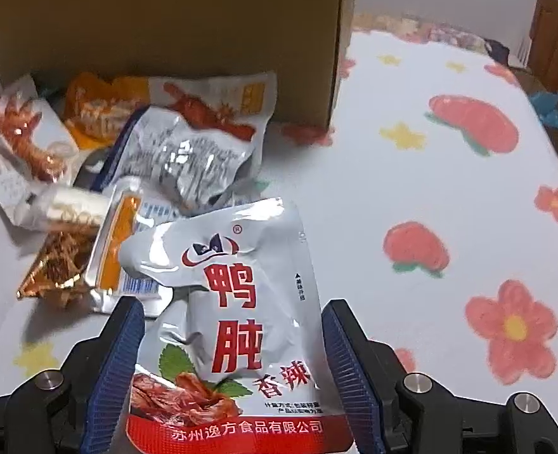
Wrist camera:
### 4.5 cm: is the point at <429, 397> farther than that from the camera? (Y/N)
Y

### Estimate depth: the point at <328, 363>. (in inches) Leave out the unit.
4.3

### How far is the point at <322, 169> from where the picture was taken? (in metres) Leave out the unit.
0.216

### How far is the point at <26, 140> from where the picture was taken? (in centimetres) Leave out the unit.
20.5

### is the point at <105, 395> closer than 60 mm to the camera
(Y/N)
N

